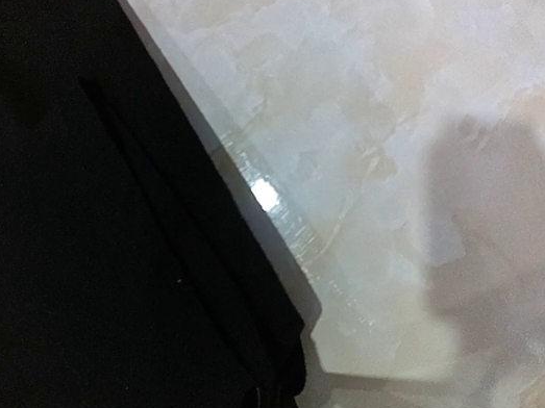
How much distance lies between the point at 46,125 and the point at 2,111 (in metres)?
0.036

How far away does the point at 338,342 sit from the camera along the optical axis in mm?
95

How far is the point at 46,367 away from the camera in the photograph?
0.122 m

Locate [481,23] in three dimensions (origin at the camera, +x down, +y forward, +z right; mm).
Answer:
(-53, 83, 61)

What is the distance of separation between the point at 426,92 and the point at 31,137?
0.149 meters

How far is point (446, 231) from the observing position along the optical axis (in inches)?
3.44

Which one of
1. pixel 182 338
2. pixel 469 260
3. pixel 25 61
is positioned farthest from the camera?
pixel 25 61

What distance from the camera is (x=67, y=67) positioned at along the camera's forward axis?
12.1 cm

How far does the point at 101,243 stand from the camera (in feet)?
0.377

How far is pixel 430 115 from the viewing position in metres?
0.088

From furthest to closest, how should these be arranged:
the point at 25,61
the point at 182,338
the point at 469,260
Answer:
the point at 25,61
the point at 182,338
the point at 469,260

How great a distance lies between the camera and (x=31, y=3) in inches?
5.01

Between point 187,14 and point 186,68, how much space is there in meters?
0.021

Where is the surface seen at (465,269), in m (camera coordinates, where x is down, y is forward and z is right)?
(0.017, 0.086, 0.052)

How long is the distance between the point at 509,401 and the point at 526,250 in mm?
48

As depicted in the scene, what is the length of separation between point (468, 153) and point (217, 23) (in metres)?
0.085

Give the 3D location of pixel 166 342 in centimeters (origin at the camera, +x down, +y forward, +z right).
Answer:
(4.6, 10.8, -3.5)

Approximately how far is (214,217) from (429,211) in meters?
0.061

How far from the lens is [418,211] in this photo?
89 mm

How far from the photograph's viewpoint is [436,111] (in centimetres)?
8.8

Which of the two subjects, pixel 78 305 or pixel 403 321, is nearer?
pixel 403 321

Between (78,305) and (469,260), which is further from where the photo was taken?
(78,305)
